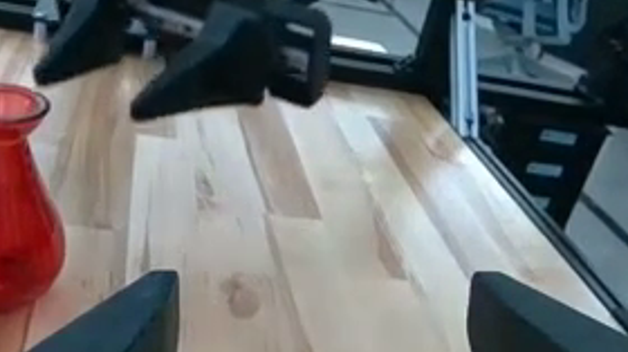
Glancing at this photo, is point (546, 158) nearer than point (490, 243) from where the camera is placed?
No

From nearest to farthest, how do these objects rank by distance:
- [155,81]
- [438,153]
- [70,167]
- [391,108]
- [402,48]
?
[155,81] → [70,167] → [438,153] → [391,108] → [402,48]

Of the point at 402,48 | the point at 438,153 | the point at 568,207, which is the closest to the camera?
the point at 438,153

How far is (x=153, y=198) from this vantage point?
1.582 ft

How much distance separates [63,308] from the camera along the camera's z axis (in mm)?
363

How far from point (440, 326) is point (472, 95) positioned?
1.284 feet

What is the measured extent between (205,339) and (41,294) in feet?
0.28

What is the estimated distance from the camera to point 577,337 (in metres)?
0.08

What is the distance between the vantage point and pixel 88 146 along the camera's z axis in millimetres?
526

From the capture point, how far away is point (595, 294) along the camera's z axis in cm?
51.2

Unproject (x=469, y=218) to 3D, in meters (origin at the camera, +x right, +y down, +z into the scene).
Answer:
(0.119, 0.033, 0.570)

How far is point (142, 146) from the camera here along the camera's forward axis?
0.55 metres

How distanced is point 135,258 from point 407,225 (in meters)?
0.21

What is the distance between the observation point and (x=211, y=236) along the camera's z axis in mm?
460

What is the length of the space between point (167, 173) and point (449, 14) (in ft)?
1.36

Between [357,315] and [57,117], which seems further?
[57,117]

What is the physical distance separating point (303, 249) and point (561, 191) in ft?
1.82

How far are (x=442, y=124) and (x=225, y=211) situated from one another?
34.4 centimetres

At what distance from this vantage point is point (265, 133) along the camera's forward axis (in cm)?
62.7

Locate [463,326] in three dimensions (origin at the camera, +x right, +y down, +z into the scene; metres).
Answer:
(0.088, 0.089, 0.436)

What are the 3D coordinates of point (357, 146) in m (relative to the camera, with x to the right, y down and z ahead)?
(0.038, -0.026, 0.649)

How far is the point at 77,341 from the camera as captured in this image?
3.08 inches
